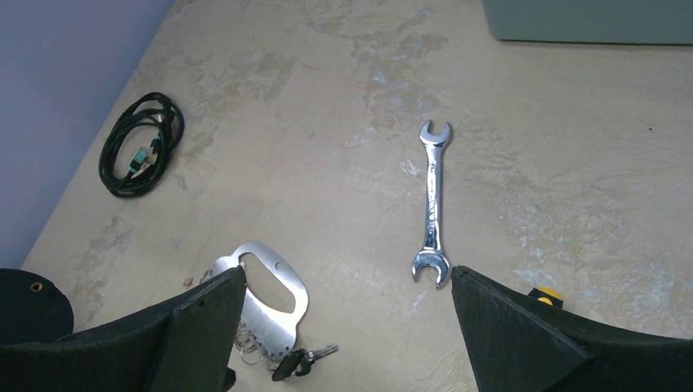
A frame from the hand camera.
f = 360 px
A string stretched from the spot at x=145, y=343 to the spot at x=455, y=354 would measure eleven inches.
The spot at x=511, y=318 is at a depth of four inches.
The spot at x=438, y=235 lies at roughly thirteen inches from the camera.
